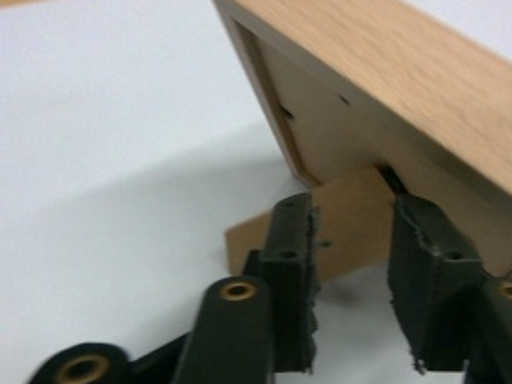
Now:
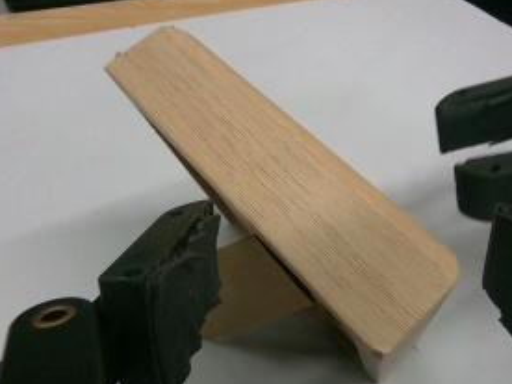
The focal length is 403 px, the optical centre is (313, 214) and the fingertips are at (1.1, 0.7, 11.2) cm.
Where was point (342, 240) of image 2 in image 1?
out of view
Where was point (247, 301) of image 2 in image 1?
[353, 243]
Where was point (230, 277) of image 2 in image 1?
[334, 219]
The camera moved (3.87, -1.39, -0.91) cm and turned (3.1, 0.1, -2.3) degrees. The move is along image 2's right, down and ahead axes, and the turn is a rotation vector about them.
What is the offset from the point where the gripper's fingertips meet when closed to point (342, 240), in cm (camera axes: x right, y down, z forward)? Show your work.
Same point in image 1: out of view, so can't triangulate
Depth by eye ≈ 9.2 cm
Right of the camera = (x - centre x) * depth / focal length = (342 - 313) * 9.2 / 403 = 0.7 cm
Down from the camera = (y - centre y) * depth / focal length = (240 - 214) * 9.2 / 403 = 0.6 cm
From the fingertips = (right, down, depth) - fingertips = (0.7, 0.6, 9.2) - (1.1, 0.7, 11.2) = (-0.4, -0.1, -2.0) cm
Between the fingers? yes
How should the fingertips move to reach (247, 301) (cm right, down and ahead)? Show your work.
Same point in image 1: (353, 243)
Lens distortion: small
Corrected for the turn = (353, 243) rotated by (-3.1, -0.1, 2.3) degrees = (351, 267)
Parallax in x = 351 - 247 = 104 px
Pixels from centre = 351 - 313 = 38 px
Depth = (focal length * move right - pixels from centre * move ahead) / parallax = (403 * 3.87 - 38 * (-0.91)) / 104 = (1559.61 - (-34.58)) / 104 = 1594.19 / 104 = 15.3 cm
Right of the camera = (x - centre x) * depth / focal length = (247 - 313) * 15.3 / 403 = -2.5 cm
Down from the camera = (y - centre y) * depth / focal length = (301 - 214) * 15.3 / 403 = 3.3 cm
From the fingertips = (right, down, depth) - fingertips = (-2.5, 3.3, 15.3) - (1.1, 0.7, 11.2) = (-3.6, 2.6, 4.1) cm
Between the fingers? no
